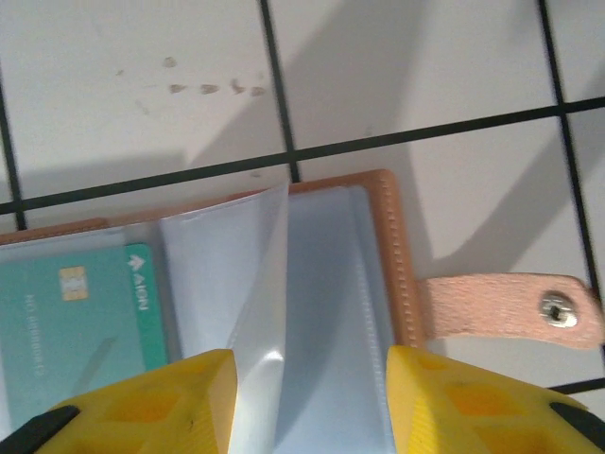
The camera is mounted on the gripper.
Robot, how far are your fingertips from the teal credit card at (77, 313), in mm? Number only. Answer: 86
